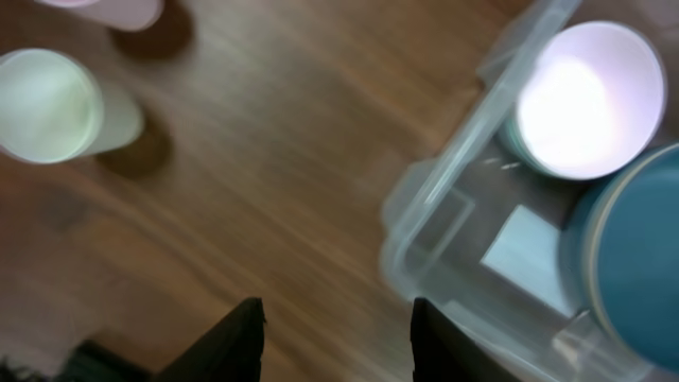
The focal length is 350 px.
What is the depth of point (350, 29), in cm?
31.8
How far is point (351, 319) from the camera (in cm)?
35.5
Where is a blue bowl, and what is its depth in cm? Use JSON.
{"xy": [621, 235], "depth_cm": 33.0}
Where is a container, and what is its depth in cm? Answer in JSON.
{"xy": [474, 211], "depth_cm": 34.5}
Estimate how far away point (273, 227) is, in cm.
33.9
